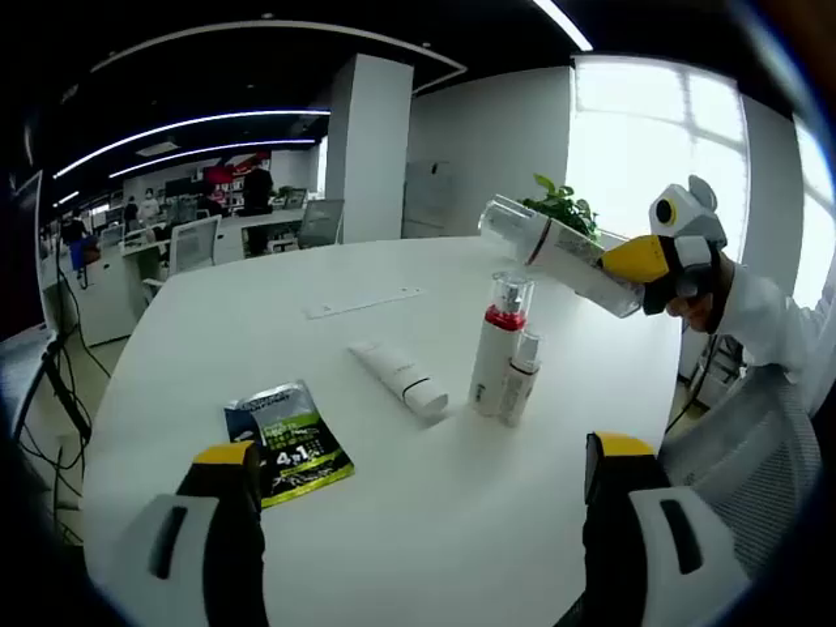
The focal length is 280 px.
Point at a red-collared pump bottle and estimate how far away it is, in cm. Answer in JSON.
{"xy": [494, 342], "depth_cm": 27.4}
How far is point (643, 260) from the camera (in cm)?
12.2
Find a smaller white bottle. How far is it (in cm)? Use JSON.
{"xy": [519, 379], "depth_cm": 27.0}
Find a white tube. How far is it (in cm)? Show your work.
Location: (401, 376)
Endpoints: (389, 390), (413, 364)
Apparent span = sqrt((413 - 389)**2 + (390 - 364)**2) = 35 px
Actual span ~ 4.4 cm
Depth = focal length * actual span / apparent span = 280 * 4.4 / 35 = 35.2 cm
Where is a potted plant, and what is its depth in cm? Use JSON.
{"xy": [562, 208], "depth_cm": 86.9}
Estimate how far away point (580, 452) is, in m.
0.253
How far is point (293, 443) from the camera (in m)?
0.243
